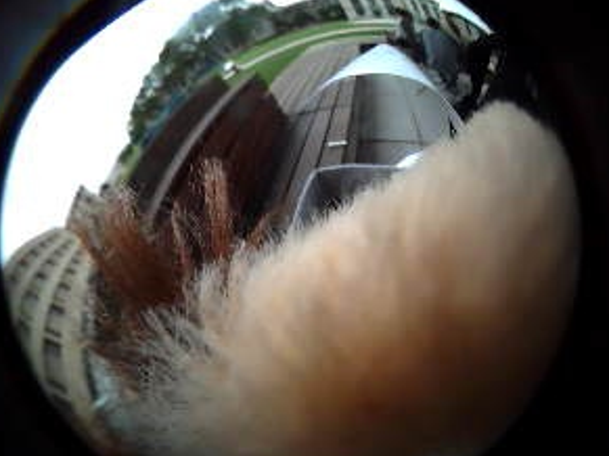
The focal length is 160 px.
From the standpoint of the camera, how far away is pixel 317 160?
1.03 metres

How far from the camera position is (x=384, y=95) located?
5.176 ft

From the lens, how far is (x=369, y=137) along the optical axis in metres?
1.39

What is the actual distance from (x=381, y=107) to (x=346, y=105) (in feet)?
2.25

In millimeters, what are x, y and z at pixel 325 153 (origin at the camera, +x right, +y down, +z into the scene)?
(154, -491, 1032)

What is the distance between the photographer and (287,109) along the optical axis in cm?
146.7

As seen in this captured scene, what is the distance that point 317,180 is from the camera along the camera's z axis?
1.150ft

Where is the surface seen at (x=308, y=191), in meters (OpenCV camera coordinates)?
(0.010, -0.077, 0.338)

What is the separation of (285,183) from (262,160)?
1.073 feet

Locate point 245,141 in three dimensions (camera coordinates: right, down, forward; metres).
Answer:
(-0.405, -0.640, 1.031)

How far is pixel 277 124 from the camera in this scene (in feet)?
4.15

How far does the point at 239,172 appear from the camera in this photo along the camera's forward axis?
101.1 centimetres

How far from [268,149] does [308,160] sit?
39.3 cm

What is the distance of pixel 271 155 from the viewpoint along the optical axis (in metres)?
1.21

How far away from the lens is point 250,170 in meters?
1.08
